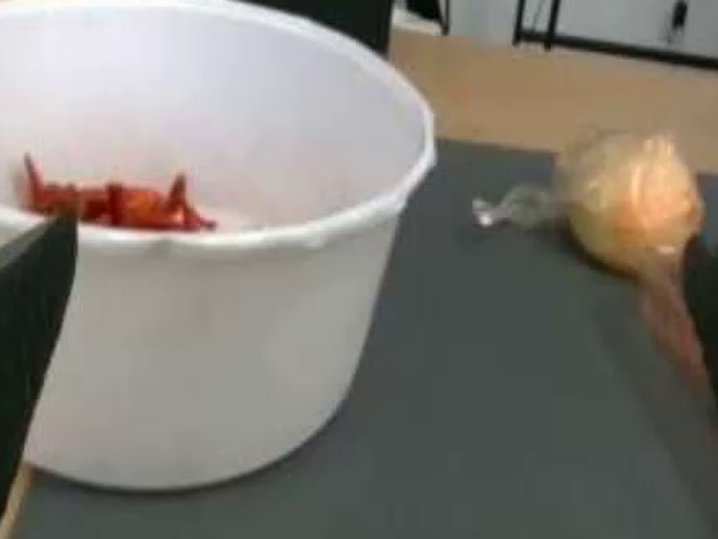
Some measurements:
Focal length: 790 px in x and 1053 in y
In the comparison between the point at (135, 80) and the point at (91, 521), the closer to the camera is the point at (91, 521).
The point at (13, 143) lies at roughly 0.391 meters from the camera.
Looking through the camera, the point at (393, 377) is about 0.380 meters away.
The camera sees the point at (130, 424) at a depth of 0.282 meters.
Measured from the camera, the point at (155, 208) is 0.426 meters away.
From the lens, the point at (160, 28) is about 0.428 meters away.
